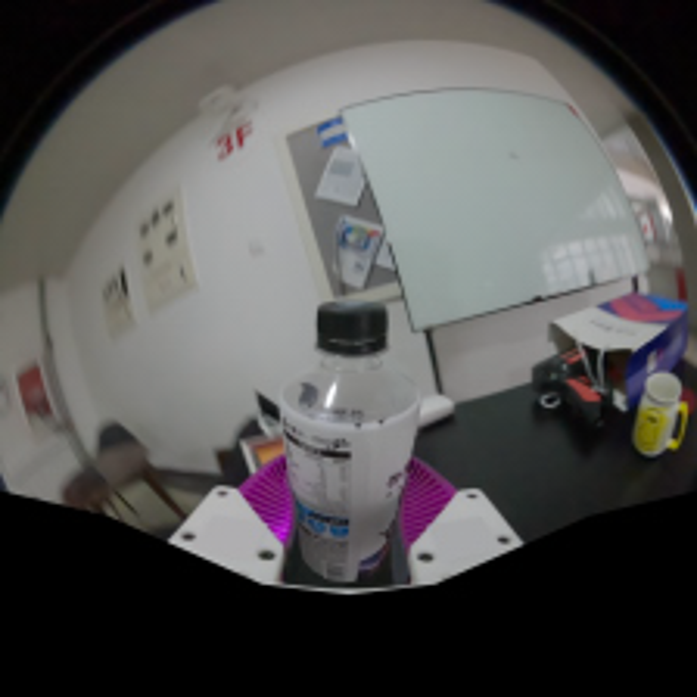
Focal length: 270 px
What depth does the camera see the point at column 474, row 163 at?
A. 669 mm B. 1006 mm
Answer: A.
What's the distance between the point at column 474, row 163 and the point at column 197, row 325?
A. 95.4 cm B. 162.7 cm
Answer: B.
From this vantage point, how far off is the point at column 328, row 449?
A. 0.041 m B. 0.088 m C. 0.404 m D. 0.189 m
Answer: B.
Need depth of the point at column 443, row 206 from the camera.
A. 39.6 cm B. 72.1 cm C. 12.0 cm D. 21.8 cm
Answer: B.
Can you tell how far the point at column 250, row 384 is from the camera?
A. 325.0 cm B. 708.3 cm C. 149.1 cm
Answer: C.
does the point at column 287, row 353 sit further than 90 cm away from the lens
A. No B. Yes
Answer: B.
